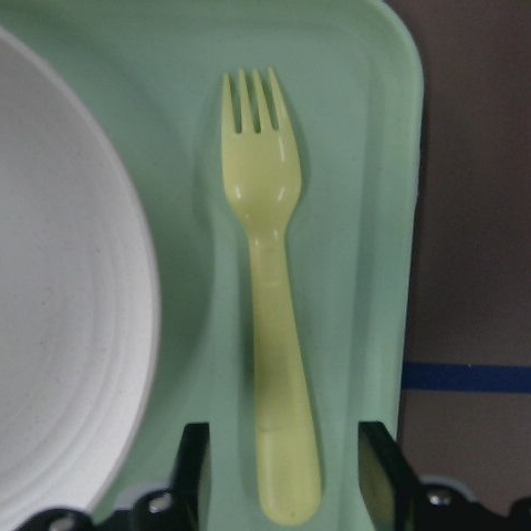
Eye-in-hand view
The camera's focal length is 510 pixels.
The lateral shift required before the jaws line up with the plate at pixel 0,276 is 0.099 meters to the left.
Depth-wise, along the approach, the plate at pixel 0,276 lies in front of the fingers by 0.027 meters.
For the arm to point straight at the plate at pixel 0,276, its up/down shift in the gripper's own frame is 0.052 meters up.
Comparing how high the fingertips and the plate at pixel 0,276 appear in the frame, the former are lower.
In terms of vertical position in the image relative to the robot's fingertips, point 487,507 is further down.
